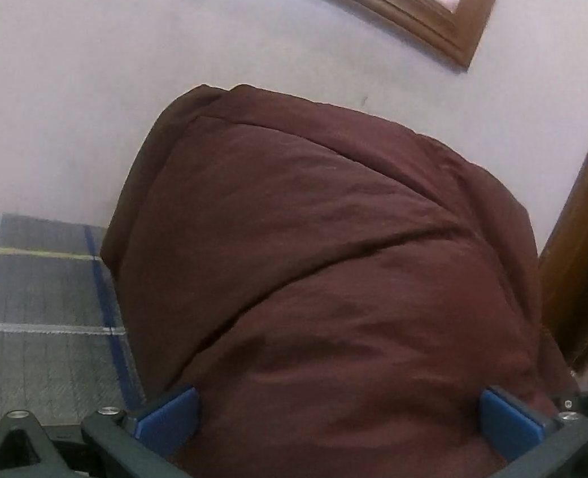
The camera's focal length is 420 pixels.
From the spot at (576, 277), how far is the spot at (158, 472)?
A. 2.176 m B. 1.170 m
B
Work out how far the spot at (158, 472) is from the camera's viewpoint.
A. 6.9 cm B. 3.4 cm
A
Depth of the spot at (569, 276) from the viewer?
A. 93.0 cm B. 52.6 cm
A
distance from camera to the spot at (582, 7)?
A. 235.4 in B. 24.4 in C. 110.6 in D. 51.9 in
B
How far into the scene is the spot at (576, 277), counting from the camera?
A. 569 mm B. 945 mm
B
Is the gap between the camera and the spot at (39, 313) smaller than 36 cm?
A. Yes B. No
A
